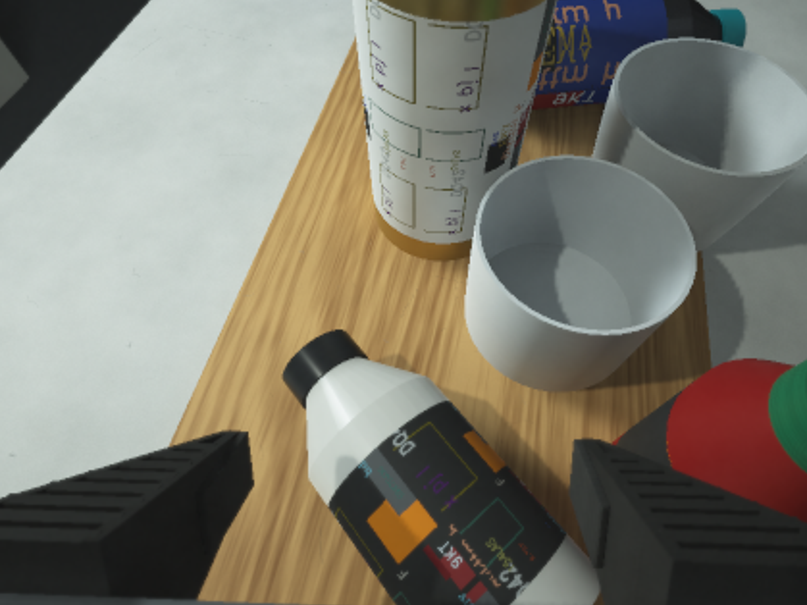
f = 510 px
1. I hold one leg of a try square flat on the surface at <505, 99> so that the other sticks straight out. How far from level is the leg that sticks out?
0 degrees
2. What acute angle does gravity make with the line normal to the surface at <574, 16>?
23 degrees
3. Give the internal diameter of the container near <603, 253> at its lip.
78 millimeters
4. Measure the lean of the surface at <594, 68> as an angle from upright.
17 degrees
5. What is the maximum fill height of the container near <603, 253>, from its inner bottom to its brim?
57 millimeters
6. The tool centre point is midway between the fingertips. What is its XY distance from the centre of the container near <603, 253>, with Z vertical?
106 millimeters
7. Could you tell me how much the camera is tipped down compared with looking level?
61 degrees
